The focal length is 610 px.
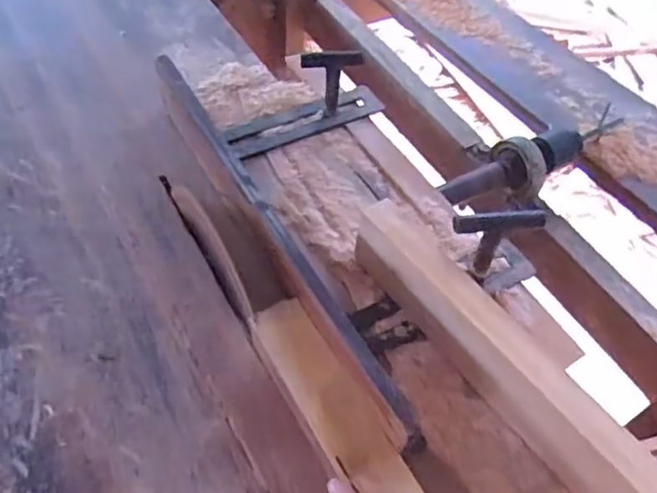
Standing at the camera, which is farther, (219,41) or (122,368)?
(219,41)

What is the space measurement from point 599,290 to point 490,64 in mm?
489

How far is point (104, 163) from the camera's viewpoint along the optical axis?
806mm

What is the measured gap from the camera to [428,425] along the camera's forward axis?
625 millimetres

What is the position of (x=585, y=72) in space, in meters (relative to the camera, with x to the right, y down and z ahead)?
(0.472, -0.320, 1.118)

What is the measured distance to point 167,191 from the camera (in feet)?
2.560

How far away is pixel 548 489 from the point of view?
0.590 m

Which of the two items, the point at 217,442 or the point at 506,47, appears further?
the point at 506,47

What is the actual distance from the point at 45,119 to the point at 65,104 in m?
0.036

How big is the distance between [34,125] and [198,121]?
24.4 centimetres

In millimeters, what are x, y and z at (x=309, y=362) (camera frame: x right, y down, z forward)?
(-19, 119, 624)

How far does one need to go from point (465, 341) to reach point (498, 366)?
0.136ft

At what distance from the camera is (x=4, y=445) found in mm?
591

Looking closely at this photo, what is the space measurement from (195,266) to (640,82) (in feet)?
5.530

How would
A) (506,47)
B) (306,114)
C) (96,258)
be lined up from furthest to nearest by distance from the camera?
(506,47) > (306,114) > (96,258)

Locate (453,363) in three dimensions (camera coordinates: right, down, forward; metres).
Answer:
(0.135, 0.126, 0.654)

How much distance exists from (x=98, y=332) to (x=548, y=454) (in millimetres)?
484

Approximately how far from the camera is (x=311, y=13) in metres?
1.208

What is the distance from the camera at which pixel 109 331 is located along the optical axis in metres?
0.666

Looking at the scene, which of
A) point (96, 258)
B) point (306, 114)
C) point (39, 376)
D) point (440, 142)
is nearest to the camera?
point (39, 376)

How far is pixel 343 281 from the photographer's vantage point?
2.344ft

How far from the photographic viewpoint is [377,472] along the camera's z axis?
0.555m
